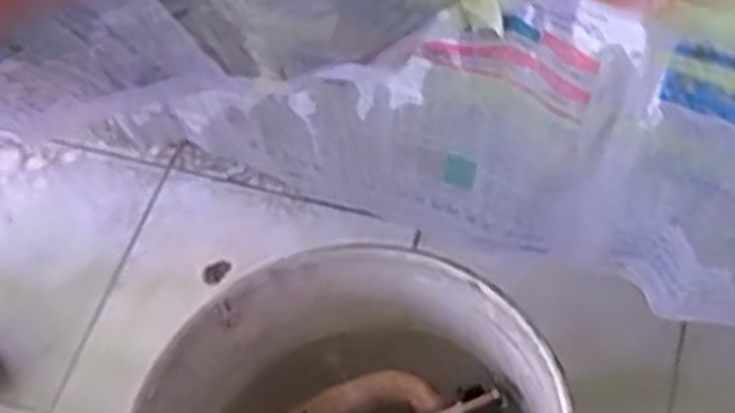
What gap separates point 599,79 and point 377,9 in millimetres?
119

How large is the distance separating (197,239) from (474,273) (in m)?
0.51

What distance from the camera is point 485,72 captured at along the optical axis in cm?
55.4

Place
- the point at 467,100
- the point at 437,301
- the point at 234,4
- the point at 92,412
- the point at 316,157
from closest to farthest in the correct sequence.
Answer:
the point at 234,4
the point at 467,100
the point at 316,157
the point at 437,301
the point at 92,412

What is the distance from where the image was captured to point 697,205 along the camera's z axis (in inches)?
22.28

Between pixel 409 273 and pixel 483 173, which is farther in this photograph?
pixel 409 273

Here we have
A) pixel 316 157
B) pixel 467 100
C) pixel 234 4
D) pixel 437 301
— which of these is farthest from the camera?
pixel 437 301

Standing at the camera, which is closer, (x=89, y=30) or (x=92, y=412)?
(x=89, y=30)

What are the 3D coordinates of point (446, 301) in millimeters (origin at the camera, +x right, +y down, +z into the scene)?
(62, 74, 769)

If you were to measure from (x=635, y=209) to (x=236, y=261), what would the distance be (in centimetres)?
60.4

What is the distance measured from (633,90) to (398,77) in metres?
0.15

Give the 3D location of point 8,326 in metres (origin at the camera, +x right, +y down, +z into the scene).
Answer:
(-0.383, 0.129, 1.124)

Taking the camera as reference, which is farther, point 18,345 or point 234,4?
point 18,345

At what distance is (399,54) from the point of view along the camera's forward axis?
523mm

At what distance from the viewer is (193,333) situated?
2.440ft

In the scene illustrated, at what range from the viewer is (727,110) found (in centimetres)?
47.8

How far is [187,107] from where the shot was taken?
0.70m

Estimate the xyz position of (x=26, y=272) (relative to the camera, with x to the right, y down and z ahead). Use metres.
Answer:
(-0.372, 0.072, 1.145)

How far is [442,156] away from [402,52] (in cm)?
12.7

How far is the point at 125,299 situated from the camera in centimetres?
110.0

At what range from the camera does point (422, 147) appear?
63.5cm

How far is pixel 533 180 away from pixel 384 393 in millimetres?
273

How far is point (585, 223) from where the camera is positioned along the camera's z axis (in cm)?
64.4
